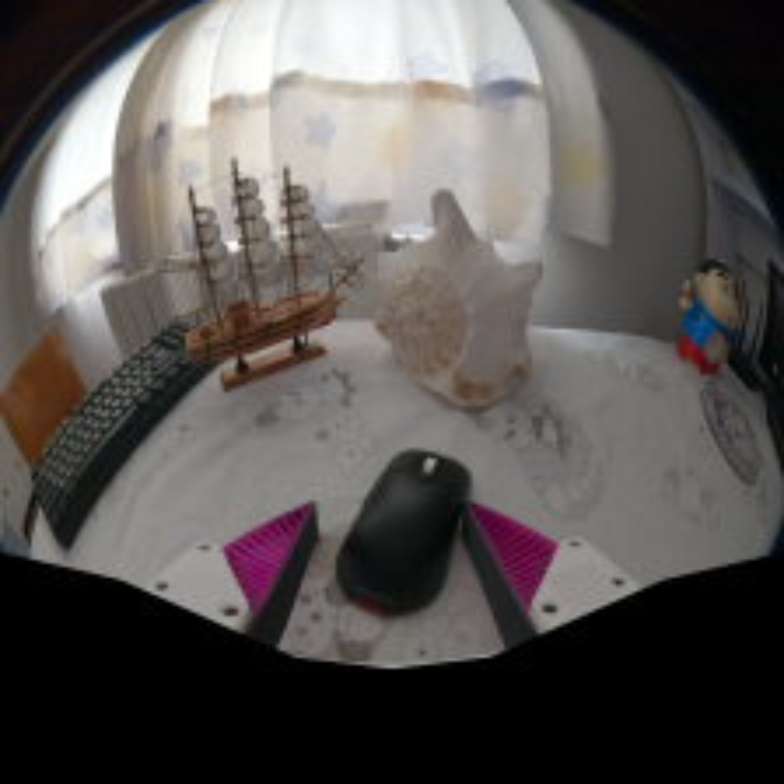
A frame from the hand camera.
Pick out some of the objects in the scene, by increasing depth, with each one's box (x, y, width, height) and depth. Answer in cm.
1. white conch seashell: [374, 189, 168, 217]; 26.6 cm
2. wooden model sailing ship: [186, 161, 178, 227]; 30.1 cm

